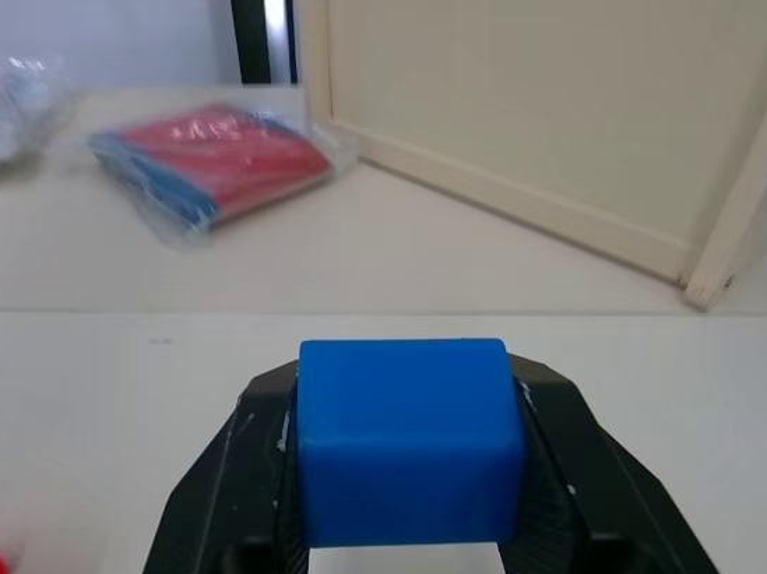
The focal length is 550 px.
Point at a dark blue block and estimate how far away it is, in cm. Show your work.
Location: (405, 440)
Endpoints: (298, 443), (524, 441)
Apparent size = sqrt((524 - 298)^2 + (443 - 441)^2) = 226 px
True size: about 2.8 cm
Depth = focal length * true size / apparent size = 550 * 2.8 / 226 = 6.8 cm
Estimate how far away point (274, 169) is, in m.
0.35
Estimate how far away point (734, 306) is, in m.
0.26
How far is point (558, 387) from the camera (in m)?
0.07
